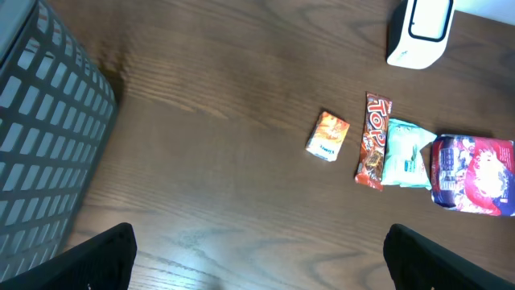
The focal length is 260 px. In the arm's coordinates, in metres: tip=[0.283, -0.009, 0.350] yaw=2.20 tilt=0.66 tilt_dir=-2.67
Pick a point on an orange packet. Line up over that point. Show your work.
Orange packet: at (326, 140)
Spot straight below the gripper: (232, 205)
Offset right in the image ≈ 0.159 m
Offset up in the image ≈ 0.112 m
Image right, in the arm's axes = (cos(yaw), sin(yaw)) = (cos(2.20), sin(2.20)) = (-0.589, 0.808)
Image up, in the arm's axes = (-sin(yaw), cos(yaw)) = (-0.808, -0.589)
Move = offset right × image right + offset up × image up = 0.159 × (-0.589, 0.808) + 0.112 × (-0.808, -0.589) = (-0.184, 0.063) m
New position = tip + move = (0.283, -0.009) + (-0.184, 0.063) = (0.099, 0.054) m
Length of the move = √((-0.184)² + 0.063²) = 0.194 m
Lined up before the move (within 0.02 m)? 0.194 ≥ 0.02, so no
